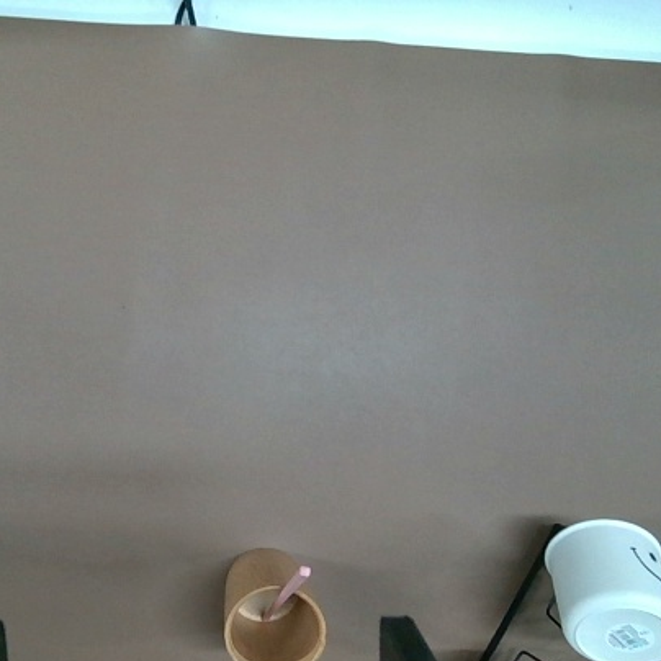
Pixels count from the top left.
| nearer jaws the pale-pink chopstick vs the tan cup | pale-pink chopstick |
